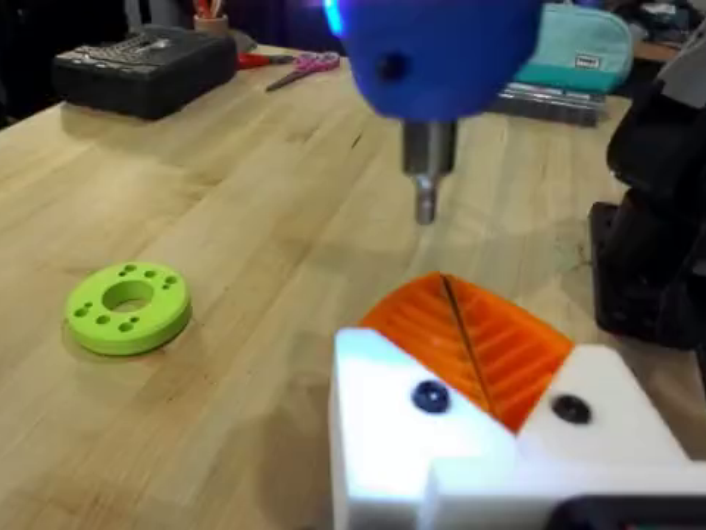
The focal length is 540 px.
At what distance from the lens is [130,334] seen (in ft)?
1.18

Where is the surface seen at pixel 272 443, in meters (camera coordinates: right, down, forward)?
(-0.049, 0.109, 0.323)

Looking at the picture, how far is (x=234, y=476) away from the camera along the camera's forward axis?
0.995ft

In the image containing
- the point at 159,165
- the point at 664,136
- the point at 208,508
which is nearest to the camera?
the point at 208,508

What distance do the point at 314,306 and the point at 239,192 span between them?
0.20 m

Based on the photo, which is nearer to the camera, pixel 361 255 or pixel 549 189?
pixel 361 255

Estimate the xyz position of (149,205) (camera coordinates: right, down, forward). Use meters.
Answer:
(-0.207, -0.061, 0.531)

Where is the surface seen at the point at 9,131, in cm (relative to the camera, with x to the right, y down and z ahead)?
(-43.1, -16.7, 64.4)

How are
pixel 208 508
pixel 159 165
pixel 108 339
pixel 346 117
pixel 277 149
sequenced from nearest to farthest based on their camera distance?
pixel 208 508 < pixel 108 339 < pixel 159 165 < pixel 277 149 < pixel 346 117

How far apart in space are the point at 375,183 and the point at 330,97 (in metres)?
0.27

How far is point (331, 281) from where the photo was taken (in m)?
0.45

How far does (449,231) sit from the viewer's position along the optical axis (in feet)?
1.73

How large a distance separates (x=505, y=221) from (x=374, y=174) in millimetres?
155

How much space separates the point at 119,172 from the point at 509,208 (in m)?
0.42

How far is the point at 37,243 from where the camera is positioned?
465mm

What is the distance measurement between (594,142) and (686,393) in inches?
16.71

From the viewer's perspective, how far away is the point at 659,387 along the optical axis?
0.39 m

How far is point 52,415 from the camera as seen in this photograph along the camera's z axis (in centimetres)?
32.4

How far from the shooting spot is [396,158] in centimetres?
65.2

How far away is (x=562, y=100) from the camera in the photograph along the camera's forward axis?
753 mm

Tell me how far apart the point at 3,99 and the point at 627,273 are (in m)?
2.88

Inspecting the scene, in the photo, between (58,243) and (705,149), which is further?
(58,243)

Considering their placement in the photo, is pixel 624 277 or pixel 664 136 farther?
pixel 624 277
